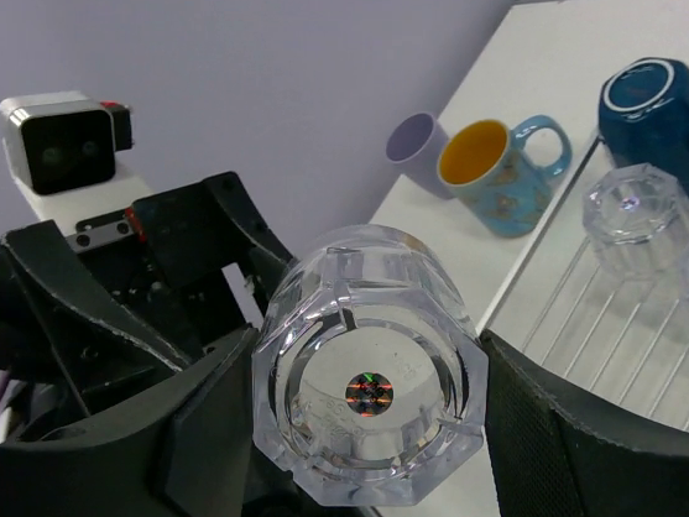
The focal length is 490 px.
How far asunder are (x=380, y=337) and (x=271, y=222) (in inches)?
24.25

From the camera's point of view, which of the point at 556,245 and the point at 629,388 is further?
the point at 556,245

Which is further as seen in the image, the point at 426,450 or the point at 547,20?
the point at 547,20

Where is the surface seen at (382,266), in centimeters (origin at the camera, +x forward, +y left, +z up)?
(13.5, -1.1, -0.2)

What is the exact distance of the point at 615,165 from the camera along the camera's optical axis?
15.46 inches

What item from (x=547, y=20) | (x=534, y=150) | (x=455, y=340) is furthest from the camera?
(x=547, y=20)

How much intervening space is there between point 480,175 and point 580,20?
30.7 cm

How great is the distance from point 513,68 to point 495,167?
1.023ft

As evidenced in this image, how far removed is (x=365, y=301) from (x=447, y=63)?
2.521 feet

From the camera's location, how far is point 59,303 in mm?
198

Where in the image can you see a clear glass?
(369, 433)

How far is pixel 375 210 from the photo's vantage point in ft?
2.647

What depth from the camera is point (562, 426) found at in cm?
7.7

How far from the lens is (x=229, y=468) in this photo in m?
0.111

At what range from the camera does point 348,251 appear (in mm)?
146

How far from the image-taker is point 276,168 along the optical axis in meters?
0.698

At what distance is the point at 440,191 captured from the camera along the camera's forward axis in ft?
2.108

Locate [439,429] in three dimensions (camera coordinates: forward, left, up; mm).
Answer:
(122, -24, -44)
